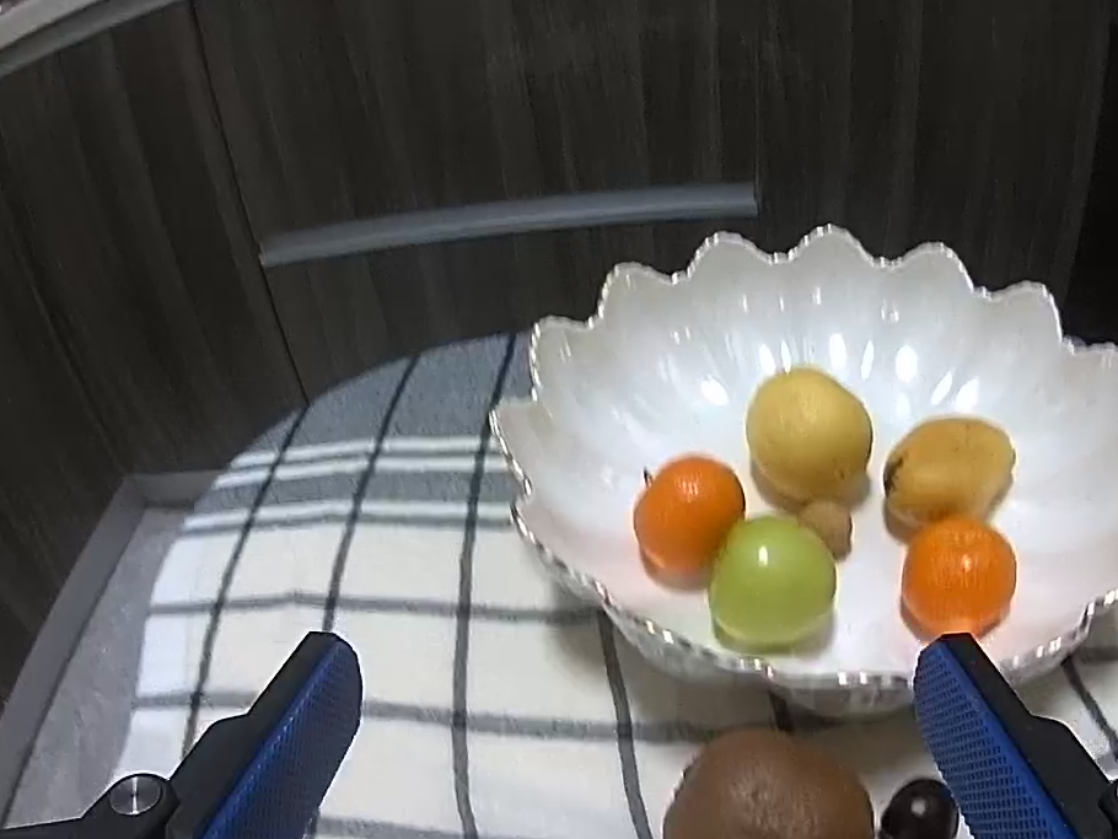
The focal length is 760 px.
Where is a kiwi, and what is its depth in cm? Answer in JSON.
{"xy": [767, 826], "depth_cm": 18.7}
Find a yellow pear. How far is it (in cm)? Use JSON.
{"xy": [807, 436], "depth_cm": 30.7}
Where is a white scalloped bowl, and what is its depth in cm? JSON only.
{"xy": [1053, 387], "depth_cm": 33.2}
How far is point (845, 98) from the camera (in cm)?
73.0
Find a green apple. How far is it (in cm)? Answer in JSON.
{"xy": [773, 584], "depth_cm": 25.5}
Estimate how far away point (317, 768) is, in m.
0.09
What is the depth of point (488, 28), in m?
0.68
